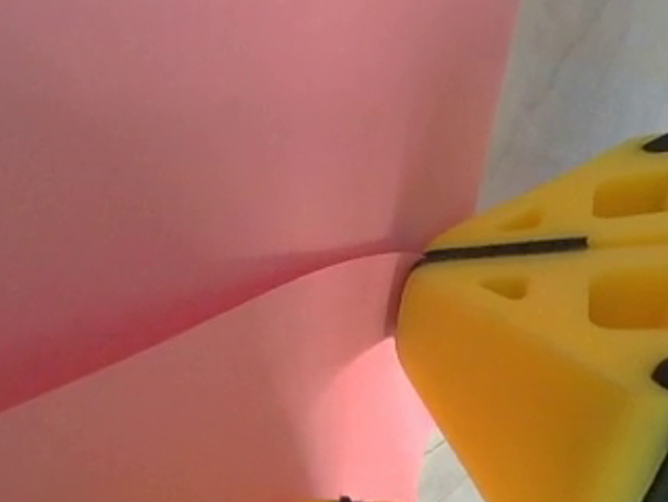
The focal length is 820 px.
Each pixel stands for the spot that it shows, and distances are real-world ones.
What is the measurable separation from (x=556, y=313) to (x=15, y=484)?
5.4 centimetres

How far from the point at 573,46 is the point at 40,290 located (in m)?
0.09

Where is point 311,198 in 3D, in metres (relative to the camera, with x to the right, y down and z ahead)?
(-0.002, -0.006, 0.089)

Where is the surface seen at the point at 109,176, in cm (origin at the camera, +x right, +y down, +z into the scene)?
(-1.9, -0.6, 6.9)

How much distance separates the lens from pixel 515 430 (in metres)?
0.09

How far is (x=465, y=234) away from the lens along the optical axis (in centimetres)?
10.4

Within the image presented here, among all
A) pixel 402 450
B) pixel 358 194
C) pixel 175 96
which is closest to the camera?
pixel 175 96

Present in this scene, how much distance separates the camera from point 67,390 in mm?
72

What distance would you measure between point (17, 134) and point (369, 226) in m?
0.05

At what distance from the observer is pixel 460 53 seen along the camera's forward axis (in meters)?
0.10

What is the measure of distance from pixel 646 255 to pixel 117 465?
0.196 ft

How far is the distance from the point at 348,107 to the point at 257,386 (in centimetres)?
3.2

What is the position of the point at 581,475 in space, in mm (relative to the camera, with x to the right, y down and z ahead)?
(24, 22, 80)

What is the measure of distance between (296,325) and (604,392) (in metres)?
0.03

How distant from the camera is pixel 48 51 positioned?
0.202 feet

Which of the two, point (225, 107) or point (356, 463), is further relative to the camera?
point (356, 463)

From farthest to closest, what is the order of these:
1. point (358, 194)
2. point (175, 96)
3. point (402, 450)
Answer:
point (402, 450), point (358, 194), point (175, 96)

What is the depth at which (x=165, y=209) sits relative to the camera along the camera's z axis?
75mm

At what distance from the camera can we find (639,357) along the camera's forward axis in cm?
7.6

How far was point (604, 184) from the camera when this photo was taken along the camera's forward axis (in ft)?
0.35

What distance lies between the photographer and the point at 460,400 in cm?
9.6

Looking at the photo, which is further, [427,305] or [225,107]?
[427,305]
